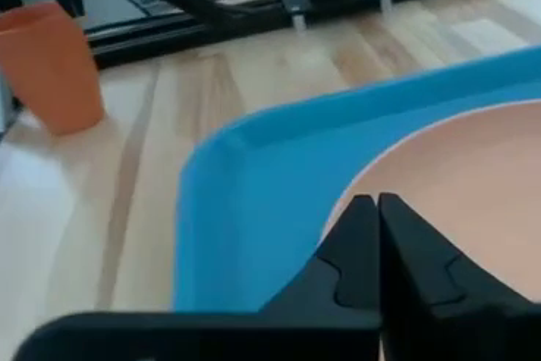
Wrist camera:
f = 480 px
Q: How far should the jaws open to grab the orange cup in meters?
A: 0.071
Q: What size is the orange cup along its longest edge in meters?
A: 0.119
Q: Guess how far the orange cup is from the lens. [meters]
A: 0.381
